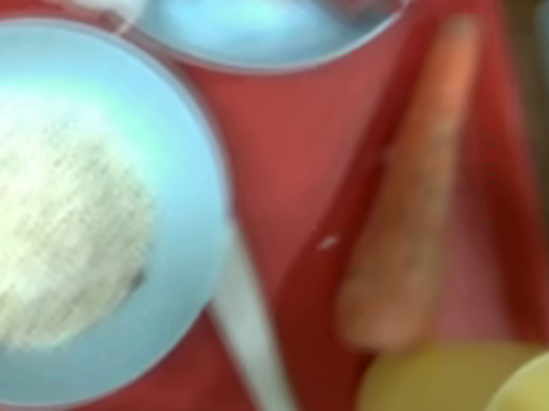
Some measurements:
Input: Distance, the surface at (141,312) to the surface at (475,272), in m? Just the number.
Output: 0.165
Input: Estimate, in the real 3D scene, the distance from the surface at (240,364) to the surface at (211,226). [m] Just the number.
Output: 0.073
Input: Can you tell me whether the surface at (145,353) or the surface at (475,272) is closer to the camera?
Output: surface at (145,353)
